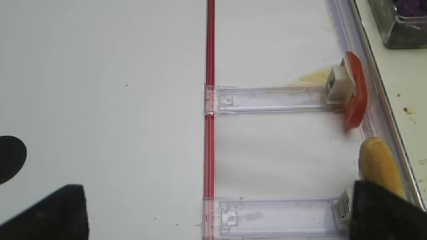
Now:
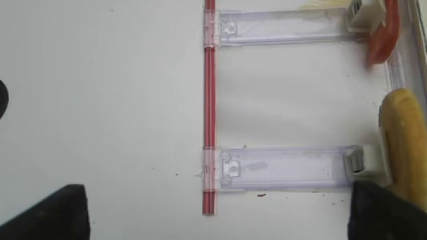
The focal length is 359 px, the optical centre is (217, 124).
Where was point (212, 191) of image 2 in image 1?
[211, 239]
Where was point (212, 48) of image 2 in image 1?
[212, 115]
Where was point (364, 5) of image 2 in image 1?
[337, 80]
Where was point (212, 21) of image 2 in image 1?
[212, 94]
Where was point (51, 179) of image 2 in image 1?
hidden
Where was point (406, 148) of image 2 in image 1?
[381, 180]
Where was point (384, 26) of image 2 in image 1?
[355, 95]
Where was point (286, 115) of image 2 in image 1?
[278, 171]
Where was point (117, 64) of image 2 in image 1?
[128, 128]
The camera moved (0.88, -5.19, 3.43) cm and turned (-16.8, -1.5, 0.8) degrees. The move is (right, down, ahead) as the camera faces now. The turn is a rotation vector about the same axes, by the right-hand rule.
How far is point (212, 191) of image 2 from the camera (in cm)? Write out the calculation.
Same point in image 1: (211, 239)
Lens distortion: small
Corrected for the turn = (211, 239) rotated by (16.8, 1.5, -0.8) degrees = (221, 130)
Disparity in y = 130 − 191 = -61 px
Pixels from centre = 130 − 124 = 6 px
Depth = (focal length × move down − pixels from centre × move ahead) / disparity = (359 × (-5.19) − 6 × 3.43) / (-61) = (-1863.21 − 20.58) / (-61) = -1883.79 / (-61) = 30.9 cm
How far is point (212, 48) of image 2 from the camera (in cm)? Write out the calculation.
Same point in image 1: (212, 115)
Lens distortion: small
Corrected for the turn = (212, 115) rotated by (16.8, 1.5, -0.8) degrees = (221, 6)
Disparity in y = 6 − 48 = -42 px
Pixels from centre = 6 − 124 = -118 px
Depth = (focal length × move down − pixels from centre × move ahead) / disparity = (359 × (-5.19) − (-118) × 3.43) / (-42) = (-1863.21 − (-404.74)) / (-42) = -1458.47 / (-42) = 34.7 cm
